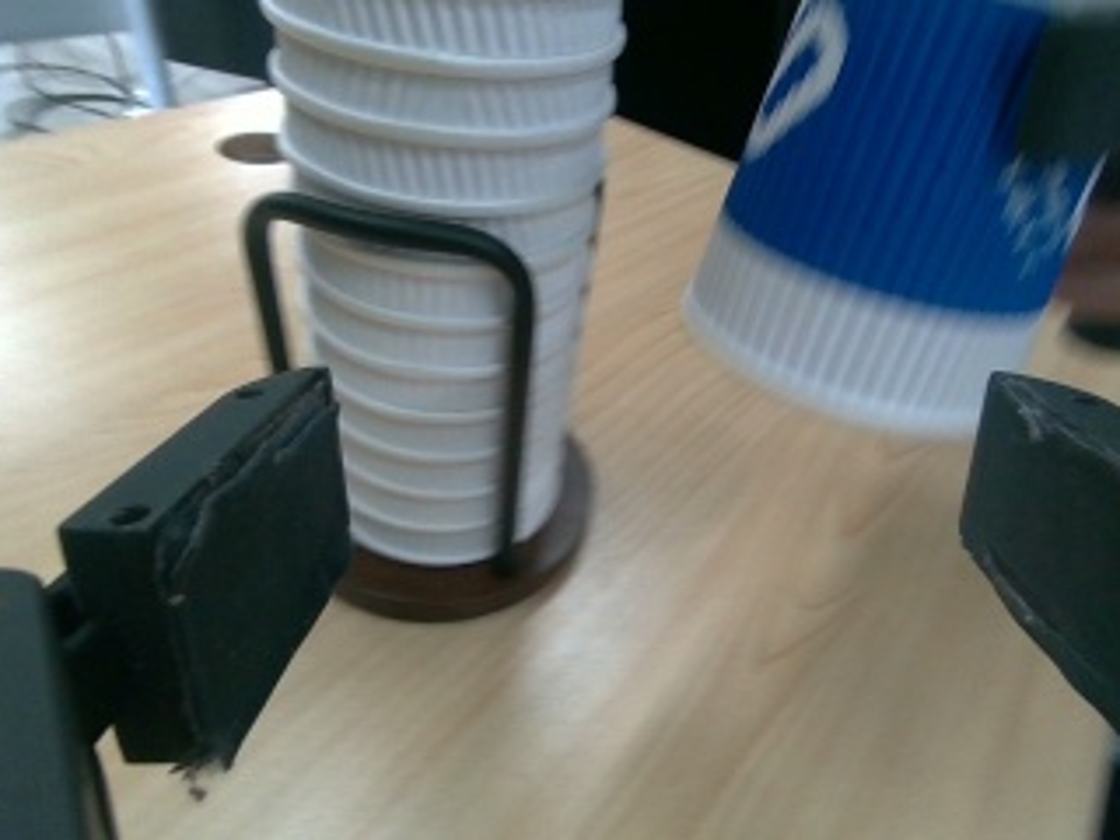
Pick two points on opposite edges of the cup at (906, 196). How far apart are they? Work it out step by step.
Actual span ≈ 6.2 cm
Edges: (752, 137), (1062, 256)
Apparent span = √((1062 − 752)² + (256 − 137)²) = 332 px
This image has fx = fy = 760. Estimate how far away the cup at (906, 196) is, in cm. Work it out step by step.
Distance = focal length × actual span ÷ apparent span = 760 × 6.2 ÷ 332 = 14.2 cm
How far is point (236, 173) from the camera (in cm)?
43.8
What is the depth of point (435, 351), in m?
0.188
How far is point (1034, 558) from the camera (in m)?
0.086
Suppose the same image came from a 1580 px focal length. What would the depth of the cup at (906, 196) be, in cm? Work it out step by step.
Distance = focal length × actual span ÷ apparent span = 1580 × 6.2 ÷ 332 = 29.5 cm
